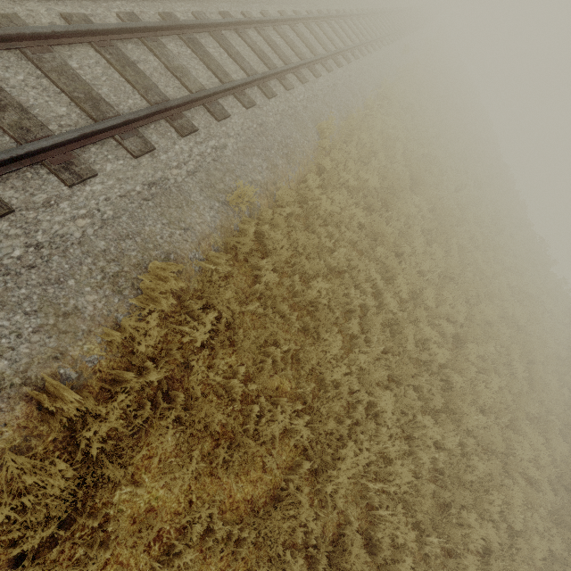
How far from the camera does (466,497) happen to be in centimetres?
613

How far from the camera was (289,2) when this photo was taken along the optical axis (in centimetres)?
1097

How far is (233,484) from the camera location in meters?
3.75

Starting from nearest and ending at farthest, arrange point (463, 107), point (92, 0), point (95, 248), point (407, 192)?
1. point (95, 248)
2. point (92, 0)
3. point (407, 192)
4. point (463, 107)

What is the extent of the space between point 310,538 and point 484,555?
16.2ft

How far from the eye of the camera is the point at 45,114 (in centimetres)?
379

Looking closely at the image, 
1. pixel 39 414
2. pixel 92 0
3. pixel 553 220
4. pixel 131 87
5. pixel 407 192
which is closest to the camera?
pixel 39 414

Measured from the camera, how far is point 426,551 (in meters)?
5.14

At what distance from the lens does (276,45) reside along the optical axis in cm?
838

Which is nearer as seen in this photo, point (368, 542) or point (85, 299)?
point (85, 299)

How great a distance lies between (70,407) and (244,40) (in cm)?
901

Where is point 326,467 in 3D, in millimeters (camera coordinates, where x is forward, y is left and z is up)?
(4625, -672, -2941)

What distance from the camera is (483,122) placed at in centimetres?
2906

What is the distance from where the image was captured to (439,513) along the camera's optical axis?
5.73 metres

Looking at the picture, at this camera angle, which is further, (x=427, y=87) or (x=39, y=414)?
(x=427, y=87)

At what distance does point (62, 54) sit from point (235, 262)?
159 inches

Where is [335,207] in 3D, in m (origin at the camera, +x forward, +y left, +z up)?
(7.66, -1.33, 2.09)

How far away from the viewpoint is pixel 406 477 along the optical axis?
5.04m

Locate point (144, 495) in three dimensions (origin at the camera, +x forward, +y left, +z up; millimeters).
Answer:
(3426, 1686, -2521)

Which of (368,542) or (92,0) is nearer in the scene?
(368,542)

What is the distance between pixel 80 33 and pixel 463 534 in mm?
11396
